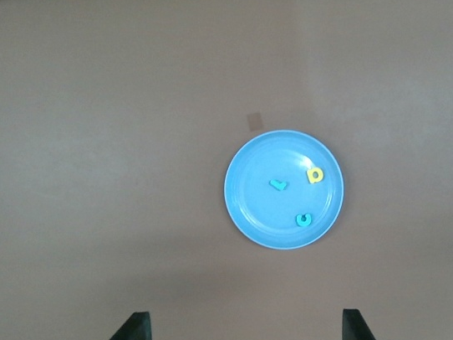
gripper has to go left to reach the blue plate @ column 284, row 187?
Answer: No.
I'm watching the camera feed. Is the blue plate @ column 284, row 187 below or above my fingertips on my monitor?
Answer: Above.
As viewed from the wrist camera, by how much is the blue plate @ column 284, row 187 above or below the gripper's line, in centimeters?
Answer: up 4.2
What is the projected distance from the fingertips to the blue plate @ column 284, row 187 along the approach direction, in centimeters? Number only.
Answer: 39.4
